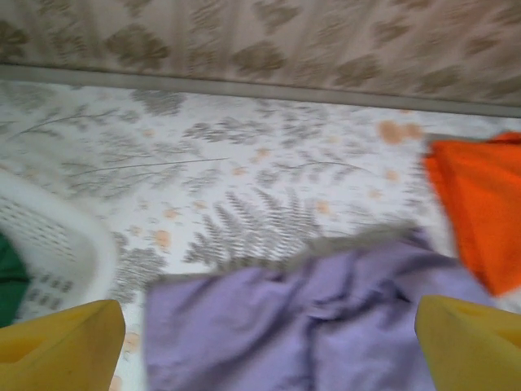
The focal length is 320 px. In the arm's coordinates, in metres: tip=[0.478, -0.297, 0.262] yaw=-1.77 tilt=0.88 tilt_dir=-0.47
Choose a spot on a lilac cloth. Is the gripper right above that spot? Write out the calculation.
Lilac cloth: at (326, 326)
Where the gripper would land: (193, 320)
Offset right in the image ~ 0.124 m
Offset up in the image ~ -0.006 m
Image right, in the arm's axes = (cos(yaw), sin(yaw)) = (cos(-1.77), sin(-1.77)) = (-0.198, -0.980)
Image up, in the arm's axes = (-sin(yaw), cos(yaw)) = (0.980, -0.198)
Move = offset right * image right + offset up * image up = 0.124 * (-0.198, -0.980) + (-0.006) * (0.980, -0.198) = (-0.030, -0.120) m
Goal = tip + move = (0.478, -0.297) + (-0.030, -0.120) = (0.448, -0.417) m
Length of the move = sqrt((-0.030)**2 + (-0.120)**2) = 0.124 m
Lined up (within 0.02 m)? 0.124 >= 0.02, so no
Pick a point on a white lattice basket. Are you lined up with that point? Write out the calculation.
White lattice basket: at (62, 268)
Where the gripper would land: (193, 320)
Offset right in the image ~ -0.121 m
Offset up in the image ~ 0.045 m
Image right, in the arm's axes = (cos(yaw), sin(yaw)) = (cos(-1.77), sin(-1.77)) = (-0.198, -0.980)
Image up, in the arm's axes = (-sin(yaw), cos(yaw)) = (0.980, -0.198)
Move = offset right * image right + offset up * image up = -0.121 * (-0.198, -0.980) + 0.045 * (0.980, -0.198) = (0.068, 0.110) m
Goal = tip + move = (0.478, -0.297) + (0.068, 0.110) = (0.546, -0.187) m
Length of the move = sqrt(0.068**2 + 0.110**2) = 0.129 m
Lined up (within 0.02 m)? 0.129 >= 0.02, so no
